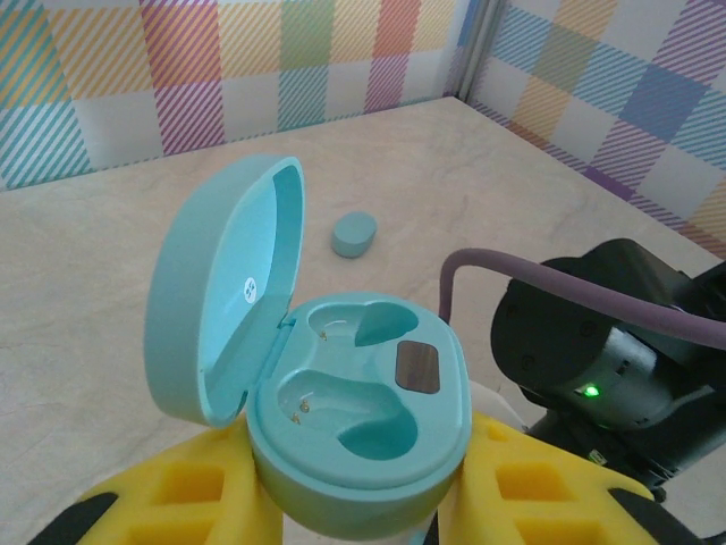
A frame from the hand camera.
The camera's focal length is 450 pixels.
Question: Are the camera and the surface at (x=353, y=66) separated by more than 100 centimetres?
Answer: No

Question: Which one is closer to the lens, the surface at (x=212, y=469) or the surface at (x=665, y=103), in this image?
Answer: surface at (x=212, y=469)

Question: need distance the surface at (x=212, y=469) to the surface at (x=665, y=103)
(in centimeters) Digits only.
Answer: 82.1

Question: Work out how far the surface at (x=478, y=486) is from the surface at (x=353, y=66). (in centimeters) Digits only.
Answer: 73.0

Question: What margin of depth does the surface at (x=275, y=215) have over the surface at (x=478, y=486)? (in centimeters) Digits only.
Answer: 4.3

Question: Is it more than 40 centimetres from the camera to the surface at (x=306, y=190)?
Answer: Yes

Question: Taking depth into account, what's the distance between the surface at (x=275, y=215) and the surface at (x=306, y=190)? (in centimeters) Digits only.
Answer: 46.6

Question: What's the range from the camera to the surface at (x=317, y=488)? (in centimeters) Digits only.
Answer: 6.5

